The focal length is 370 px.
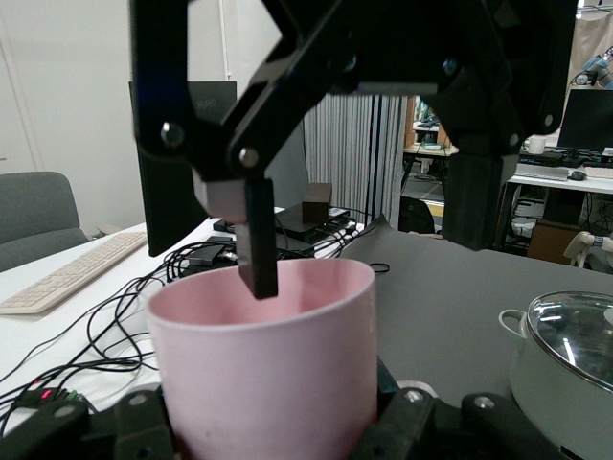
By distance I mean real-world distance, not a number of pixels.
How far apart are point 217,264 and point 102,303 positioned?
267 mm

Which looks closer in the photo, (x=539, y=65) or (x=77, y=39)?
(x=539, y=65)

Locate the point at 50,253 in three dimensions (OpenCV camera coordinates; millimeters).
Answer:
(-1060, 80, 1503)

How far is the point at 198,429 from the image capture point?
3.47 inches

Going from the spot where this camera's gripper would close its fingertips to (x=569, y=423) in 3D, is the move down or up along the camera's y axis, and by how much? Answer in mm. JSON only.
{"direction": "down", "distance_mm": 172}

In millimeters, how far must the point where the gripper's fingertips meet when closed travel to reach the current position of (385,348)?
564

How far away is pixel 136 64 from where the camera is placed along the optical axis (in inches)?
3.78

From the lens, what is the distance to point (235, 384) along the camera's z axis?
0.265 ft

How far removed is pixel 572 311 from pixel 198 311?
1.931 ft

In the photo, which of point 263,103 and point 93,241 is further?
point 93,241

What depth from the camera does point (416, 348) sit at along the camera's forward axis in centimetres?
68.4

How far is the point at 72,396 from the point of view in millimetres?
579

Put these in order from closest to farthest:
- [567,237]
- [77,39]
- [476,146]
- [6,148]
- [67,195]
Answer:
[476,146], [67,195], [6,148], [77,39], [567,237]

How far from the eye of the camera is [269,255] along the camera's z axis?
11.6cm

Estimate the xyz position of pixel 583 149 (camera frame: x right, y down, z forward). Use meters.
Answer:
(1.580, -0.489, 2.119)

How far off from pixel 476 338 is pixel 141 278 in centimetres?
77.8

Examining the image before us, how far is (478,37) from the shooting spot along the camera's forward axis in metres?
0.126

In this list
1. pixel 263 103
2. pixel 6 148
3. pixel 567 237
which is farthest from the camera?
pixel 567 237

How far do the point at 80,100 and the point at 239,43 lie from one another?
3.124 ft

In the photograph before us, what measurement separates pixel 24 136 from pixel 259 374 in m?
2.395

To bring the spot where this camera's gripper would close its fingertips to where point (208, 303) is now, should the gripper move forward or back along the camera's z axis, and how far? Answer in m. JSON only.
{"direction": "back", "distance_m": 0.035}

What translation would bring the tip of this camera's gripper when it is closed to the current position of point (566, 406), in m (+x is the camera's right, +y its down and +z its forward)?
(0.328, 0.152, 0.291)

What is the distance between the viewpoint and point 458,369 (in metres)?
0.633

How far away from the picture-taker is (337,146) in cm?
136.8

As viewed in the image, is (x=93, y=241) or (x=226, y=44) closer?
(x=93, y=241)

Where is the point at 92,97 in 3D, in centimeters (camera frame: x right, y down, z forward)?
(-125.0, -78.6, 211.5)

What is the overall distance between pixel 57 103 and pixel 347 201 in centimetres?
172.1
